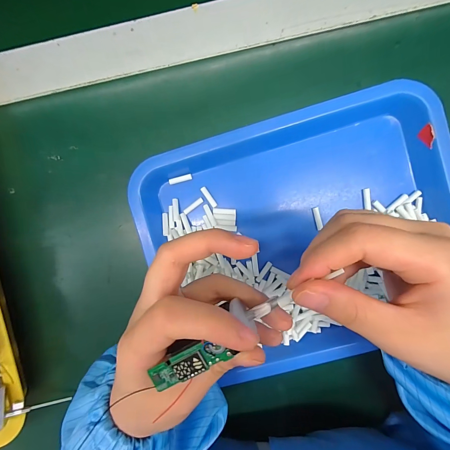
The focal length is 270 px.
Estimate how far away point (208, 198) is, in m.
0.259
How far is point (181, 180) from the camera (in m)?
0.263
